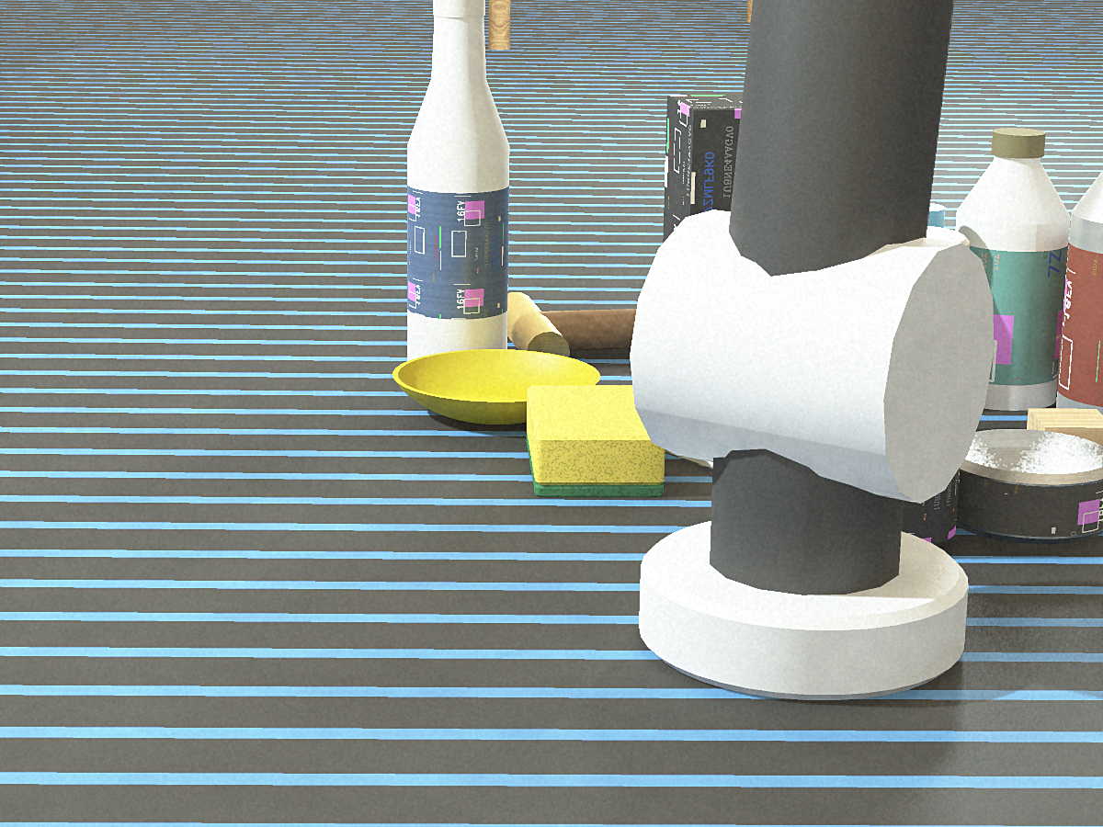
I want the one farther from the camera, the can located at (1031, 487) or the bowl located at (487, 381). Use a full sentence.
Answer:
In terms of distance to the camera, between the can located at (1031, 487) and the bowl located at (487, 381) the larger belongs to the bowl.
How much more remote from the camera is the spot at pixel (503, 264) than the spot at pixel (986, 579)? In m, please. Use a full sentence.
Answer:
The spot at pixel (503, 264) is more remote from the camera than the spot at pixel (986, 579) by 0.31 m.
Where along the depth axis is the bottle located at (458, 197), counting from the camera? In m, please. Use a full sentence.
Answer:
The distance from the camera to the bottle located at (458, 197) is 1.32 m.
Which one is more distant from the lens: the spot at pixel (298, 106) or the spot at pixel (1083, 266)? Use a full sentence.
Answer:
Seen from the camera, of the spot at pixel (298, 106) and the spot at pixel (1083, 266) the further one is the spot at pixel (298, 106).
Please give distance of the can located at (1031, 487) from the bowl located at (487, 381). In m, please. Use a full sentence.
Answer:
The actual distance between the can located at (1031, 487) and the bowl located at (487, 381) is close to 0.37 m.
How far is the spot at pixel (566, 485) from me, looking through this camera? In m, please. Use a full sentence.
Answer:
Seen from the camera, the spot at pixel (566, 485) lies at a depth of 1.15 m.
